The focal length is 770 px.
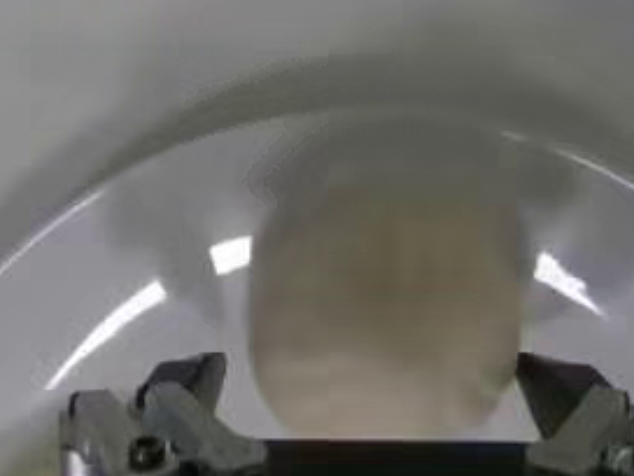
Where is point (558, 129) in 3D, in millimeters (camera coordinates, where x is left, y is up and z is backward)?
(-79, 36, -246)

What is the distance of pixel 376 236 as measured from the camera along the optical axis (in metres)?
0.241

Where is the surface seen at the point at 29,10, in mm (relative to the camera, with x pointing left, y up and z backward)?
(93, 74, -245)

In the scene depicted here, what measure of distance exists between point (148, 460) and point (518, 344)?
135 mm

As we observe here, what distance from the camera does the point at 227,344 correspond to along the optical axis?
248mm

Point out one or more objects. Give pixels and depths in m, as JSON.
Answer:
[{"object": "bun", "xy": [388, 309], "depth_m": 0.243}]

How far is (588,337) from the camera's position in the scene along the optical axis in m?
0.246

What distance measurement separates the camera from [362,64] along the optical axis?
0.246 metres

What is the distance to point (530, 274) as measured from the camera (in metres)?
0.245

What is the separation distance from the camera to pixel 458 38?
9.66 inches

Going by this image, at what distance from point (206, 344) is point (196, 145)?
63 mm

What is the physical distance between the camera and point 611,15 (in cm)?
24.5

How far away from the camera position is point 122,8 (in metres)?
0.245

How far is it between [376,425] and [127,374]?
84 mm

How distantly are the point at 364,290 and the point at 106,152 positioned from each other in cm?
9.4
